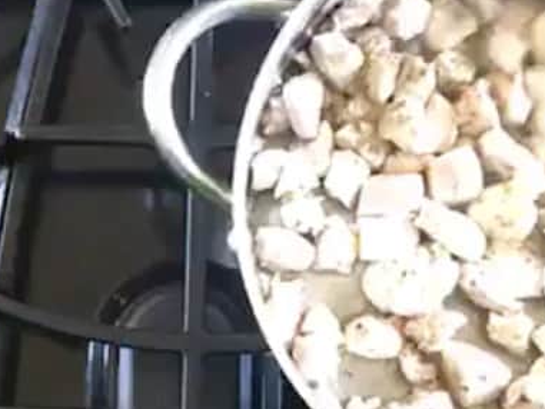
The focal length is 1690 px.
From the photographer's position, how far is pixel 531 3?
22.8 inches

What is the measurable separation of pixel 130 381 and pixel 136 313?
2cm

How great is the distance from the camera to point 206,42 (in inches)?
23.6

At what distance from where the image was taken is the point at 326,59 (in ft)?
1.88

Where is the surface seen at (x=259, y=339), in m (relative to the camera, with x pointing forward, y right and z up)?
(0.58, 0.00, -0.05)

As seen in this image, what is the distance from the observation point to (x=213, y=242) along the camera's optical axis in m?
0.60

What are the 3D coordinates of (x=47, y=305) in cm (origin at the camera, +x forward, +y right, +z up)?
(61, -8, -4)

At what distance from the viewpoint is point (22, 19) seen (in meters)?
0.62

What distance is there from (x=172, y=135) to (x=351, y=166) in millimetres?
74

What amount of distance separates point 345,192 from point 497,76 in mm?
66

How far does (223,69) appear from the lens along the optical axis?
62cm

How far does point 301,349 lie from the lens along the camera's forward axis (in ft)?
1.87

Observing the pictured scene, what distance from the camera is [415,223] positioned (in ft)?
1.90

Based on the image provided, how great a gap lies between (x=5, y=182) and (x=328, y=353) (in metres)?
0.13

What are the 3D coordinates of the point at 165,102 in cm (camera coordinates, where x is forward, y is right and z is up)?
(54, -3, 3)

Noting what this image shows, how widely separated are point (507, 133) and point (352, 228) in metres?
0.06

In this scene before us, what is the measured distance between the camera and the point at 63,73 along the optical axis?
0.62m

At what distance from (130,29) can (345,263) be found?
0.12 meters
